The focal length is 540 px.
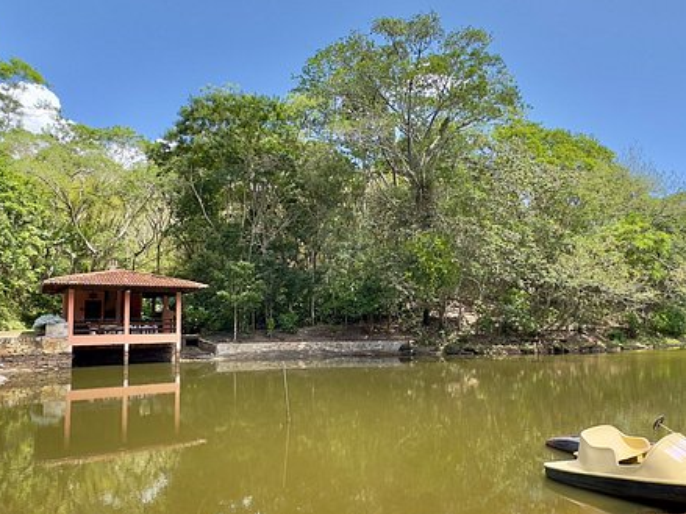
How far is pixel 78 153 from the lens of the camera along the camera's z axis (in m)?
23.5

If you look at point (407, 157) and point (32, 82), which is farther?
point (407, 157)

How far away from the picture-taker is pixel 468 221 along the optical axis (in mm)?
20976

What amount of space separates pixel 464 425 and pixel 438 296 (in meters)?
11.9

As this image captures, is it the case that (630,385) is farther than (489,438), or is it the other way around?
(630,385)

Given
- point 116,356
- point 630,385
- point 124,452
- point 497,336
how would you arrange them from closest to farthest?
point 124,452 < point 630,385 < point 116,356 < point 497,336

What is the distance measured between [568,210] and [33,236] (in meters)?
21.3

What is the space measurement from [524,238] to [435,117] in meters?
6.03

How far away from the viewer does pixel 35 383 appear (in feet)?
44.7

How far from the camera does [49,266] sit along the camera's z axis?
867 inches

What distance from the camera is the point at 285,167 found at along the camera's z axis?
2302 cm

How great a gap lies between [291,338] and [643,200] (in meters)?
19.5

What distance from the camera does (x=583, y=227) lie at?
2317cm

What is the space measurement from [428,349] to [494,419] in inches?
429

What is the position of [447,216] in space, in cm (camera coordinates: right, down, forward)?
(430, -162, 2188)

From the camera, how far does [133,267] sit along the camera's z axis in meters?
25.9

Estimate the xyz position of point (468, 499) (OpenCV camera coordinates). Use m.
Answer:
(1.38, 2.67, 5.72)

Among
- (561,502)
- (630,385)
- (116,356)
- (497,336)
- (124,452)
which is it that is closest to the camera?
(561,502)

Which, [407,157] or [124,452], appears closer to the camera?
[124,452]

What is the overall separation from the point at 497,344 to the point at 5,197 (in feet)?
64.1

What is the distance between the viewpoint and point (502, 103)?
21528mm

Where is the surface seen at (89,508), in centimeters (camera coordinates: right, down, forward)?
(-268, 268, 561)

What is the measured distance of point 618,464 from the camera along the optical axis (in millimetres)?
5705
